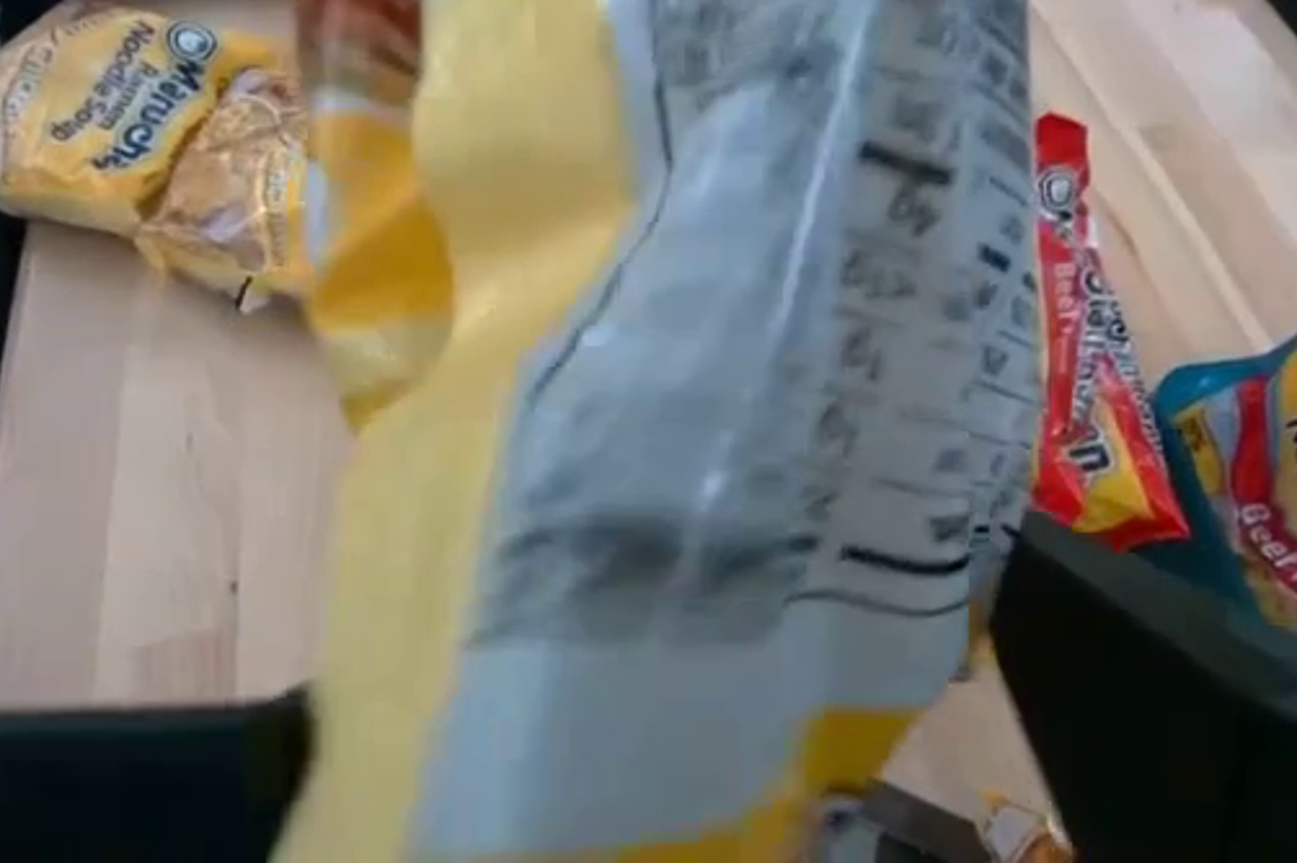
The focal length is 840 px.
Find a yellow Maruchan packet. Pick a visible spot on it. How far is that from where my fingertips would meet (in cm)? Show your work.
Where the fingertips would meet: pixel (818, 540), depth ≈ 10.9 cm
Yellow Maruchan packet: pixel (60, 130), depth ≈ 36.0 cm
Ahead = object depth - fingertip depth = 36.0 - 10.9 = 25.1 cm
Right of the fingertips ≈ -30.5 cm
Down from the fingertips ≈ -13.5 cm
Straight-line distance = √(ahead² + right² + down²) = √(25.1² + (-30.5)² + (-13.5)²) = 41.7 cm
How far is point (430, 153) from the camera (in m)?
0.074
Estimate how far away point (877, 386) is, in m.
0.069
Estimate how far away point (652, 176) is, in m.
0.066
